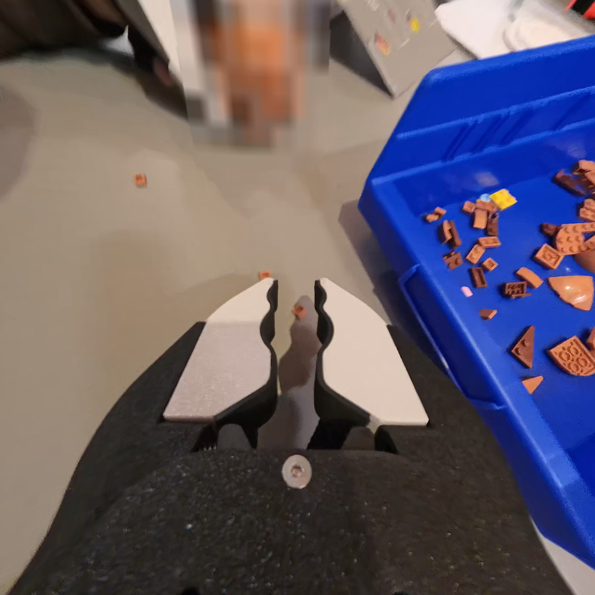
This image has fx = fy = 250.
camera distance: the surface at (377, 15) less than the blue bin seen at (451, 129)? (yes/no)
no
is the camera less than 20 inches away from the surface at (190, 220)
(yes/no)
yes
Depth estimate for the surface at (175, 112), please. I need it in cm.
roughly 23 centimetres
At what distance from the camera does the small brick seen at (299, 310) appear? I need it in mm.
roughly 175 millimetres
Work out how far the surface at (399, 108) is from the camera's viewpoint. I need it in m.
roughly 0.25 metres
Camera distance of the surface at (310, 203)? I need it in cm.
roughly 21 centimetres
